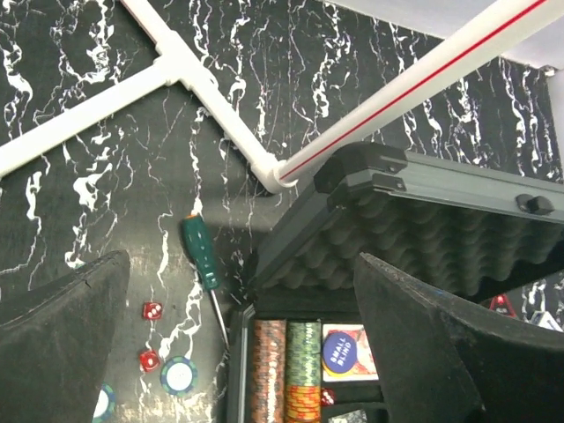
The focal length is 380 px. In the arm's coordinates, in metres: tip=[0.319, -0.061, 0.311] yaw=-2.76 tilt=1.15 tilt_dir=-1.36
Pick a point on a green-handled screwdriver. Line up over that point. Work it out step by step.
Green-handled screwdriver: at (196, 238)
Going straight down, the gripper lands at: (146, 290)
Offset right in the image ≈ 0.049 m
Offset up in the image ≈ 0.058 m
Image right, in the arm's axes = (cos(yaw), sin(yaw)) = (cos(-2.76), sin(-2.76)) = (-0.928, -0.372)
Image up, in the arm's axes = (-sin(yaw), cos(yaw)) = (0.372, -0.928)
Move = offset right × image right + offset up × image up = 0.049 × (-0.928, -0.372) + 0.058 × (0.372, -0.928) = (-0.024, -0.072) m
New position = tip + move = (0.319, -0.061) + (-0.024, -0.072) = (0.295, -0.133) m
Length of the move = √((-0.024)² + (-0.072)²) = 0.076 m
Lined up to begin with (within 0.02 m)? 0.076 ≥ 0.02, so no
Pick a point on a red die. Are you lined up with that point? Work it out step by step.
Red die: at (147, 359)
Going straight down, the gripper lands at: (146, 290)
Offset right in the image ≈ 0.005 m
Offset up in the image ≈ -0.071 m
Image right, in the arm's axes = (cos(yaw), sin(yaw)) = (cos(-2.76), sin(-2.76)) = (-0.928, -0.372)
Image up, in the arm's axes = (-sin(yaw), cos(yaw)) = (0.372, -0.928)
Move = offset right × image right + offset up × image up = 0.005 × (-0.928, -0.372) + (-0.071) × (0.372, -0.928) = (-0.031, 0.064) m
New position = tip + move = (0.319, -0.061) + (-0.031, 0.064) = (0.288, 0.003) m
Length of the move = √((-0.031)² + 0.064²) = 0.071 m
Lined up (within 0.02 m)? 0.071 ≥ 0.02, so no
